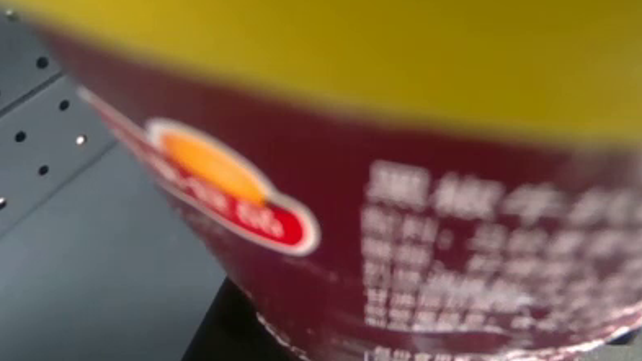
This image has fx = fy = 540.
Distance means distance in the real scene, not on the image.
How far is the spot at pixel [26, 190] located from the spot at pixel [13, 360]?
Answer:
8.1 centimeters.
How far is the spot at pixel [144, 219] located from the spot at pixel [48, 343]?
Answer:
7.0 centimeters.
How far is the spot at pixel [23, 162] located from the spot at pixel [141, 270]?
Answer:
7.4 centimeters.
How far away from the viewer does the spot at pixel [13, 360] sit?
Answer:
23.2 centimeters.
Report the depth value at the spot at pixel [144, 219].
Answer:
27.6 centimeters.
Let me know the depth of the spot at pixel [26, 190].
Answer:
26.9 centimeters.
